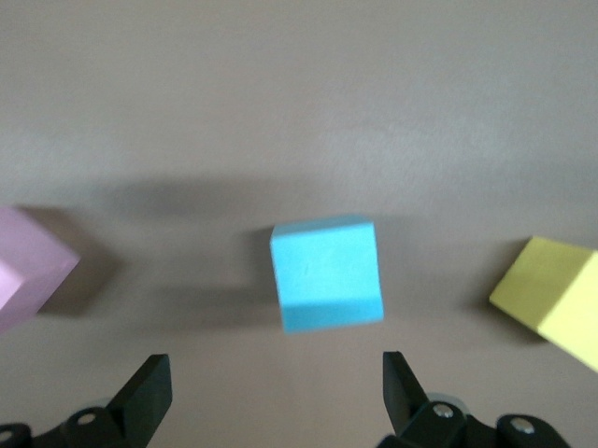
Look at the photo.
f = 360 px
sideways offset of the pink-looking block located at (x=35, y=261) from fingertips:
left by 6 inches
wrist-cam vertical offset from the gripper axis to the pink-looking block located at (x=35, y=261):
up by 1 inch
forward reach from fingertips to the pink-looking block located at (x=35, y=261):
3 inches
